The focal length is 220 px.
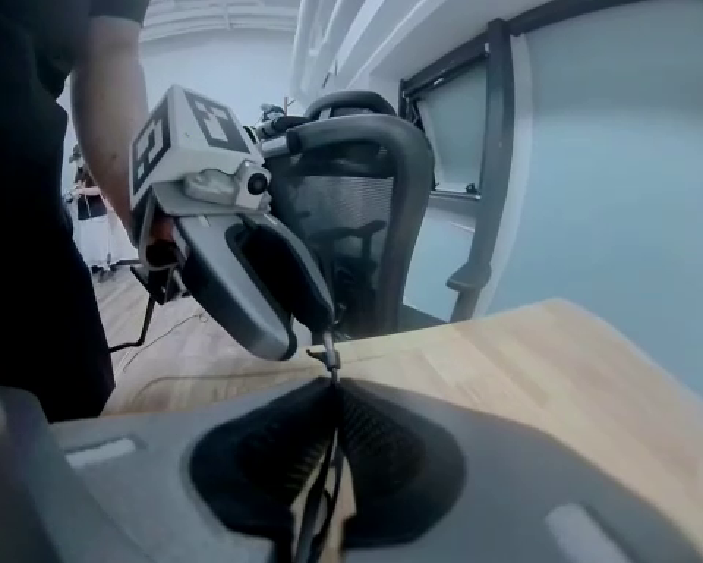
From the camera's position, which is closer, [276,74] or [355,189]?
[355,189]

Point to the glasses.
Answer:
(327, 357)

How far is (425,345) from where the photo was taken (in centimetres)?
27.7

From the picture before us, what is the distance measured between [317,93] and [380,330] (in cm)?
252.5

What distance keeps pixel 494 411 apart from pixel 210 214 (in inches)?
11.60

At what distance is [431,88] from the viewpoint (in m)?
1.161

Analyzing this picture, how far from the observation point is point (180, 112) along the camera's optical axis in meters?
0.090

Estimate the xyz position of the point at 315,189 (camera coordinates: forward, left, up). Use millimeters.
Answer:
(447, 76, 197)

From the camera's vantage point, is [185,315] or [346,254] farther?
[185,315]

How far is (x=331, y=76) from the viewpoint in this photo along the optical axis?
164.1 cm

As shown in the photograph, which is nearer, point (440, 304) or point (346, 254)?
point (346, 254)

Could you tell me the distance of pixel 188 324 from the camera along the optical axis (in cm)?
122.1

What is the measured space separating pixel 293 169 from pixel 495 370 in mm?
516

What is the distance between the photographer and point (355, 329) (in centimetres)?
53.3

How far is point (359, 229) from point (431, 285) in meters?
1.187

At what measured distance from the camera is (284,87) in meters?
1.785

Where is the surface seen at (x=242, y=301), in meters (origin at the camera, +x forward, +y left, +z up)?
(0.105, 0.055, -0.011)

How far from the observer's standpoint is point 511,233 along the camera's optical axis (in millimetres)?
882
